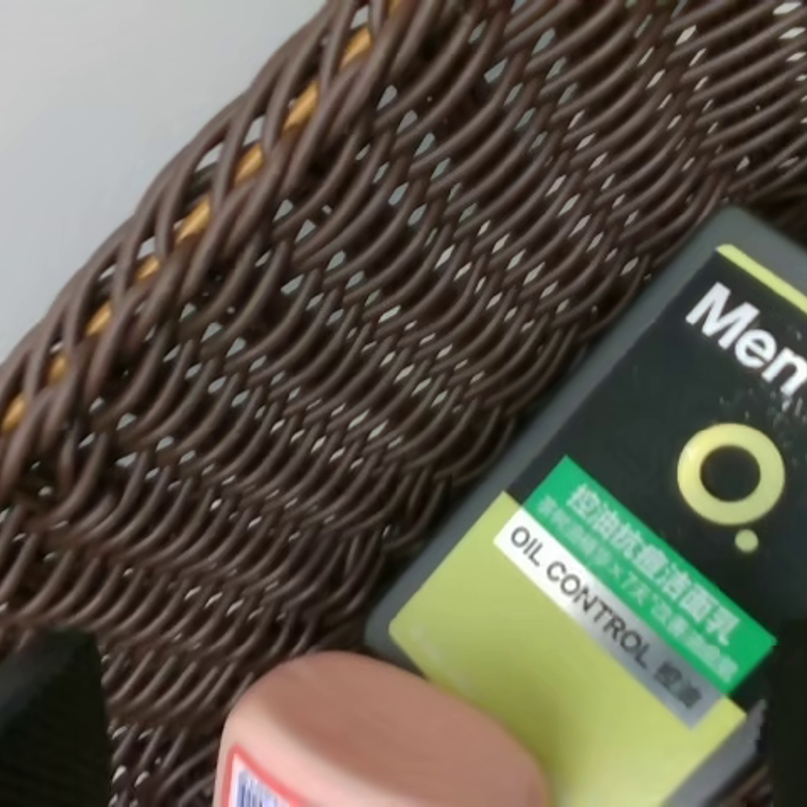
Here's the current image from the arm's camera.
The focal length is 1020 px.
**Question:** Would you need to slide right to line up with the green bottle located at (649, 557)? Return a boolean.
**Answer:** True

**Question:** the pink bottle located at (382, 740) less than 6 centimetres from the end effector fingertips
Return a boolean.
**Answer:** True

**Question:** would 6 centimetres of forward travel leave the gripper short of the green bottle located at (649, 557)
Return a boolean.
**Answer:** False

